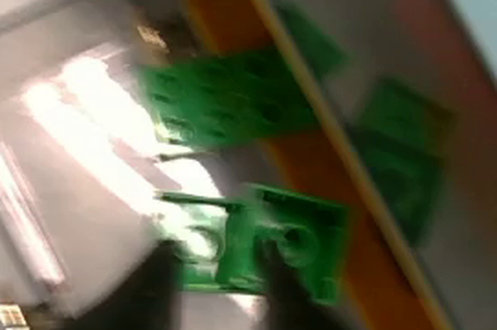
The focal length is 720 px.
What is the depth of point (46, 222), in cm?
32.6
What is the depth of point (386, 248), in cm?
26.0
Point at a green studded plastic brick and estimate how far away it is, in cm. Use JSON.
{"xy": [408, 176], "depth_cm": 18.6}
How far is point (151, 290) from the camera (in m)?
0.11
